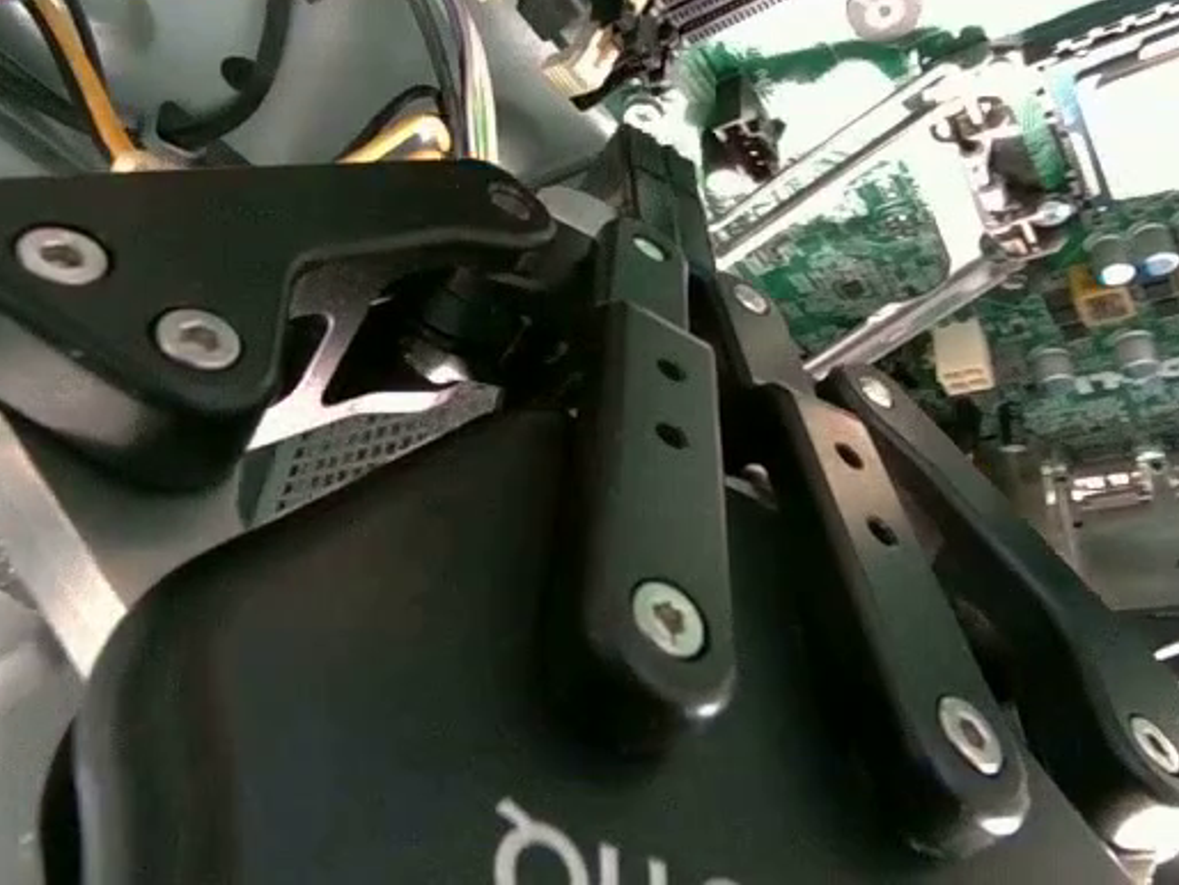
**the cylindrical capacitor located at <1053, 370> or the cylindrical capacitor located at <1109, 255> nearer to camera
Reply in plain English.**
The cylindrical capacitor located at <1109, 255>, by the look of it.

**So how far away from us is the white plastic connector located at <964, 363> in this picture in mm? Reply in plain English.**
Looks like 195 millimeters.

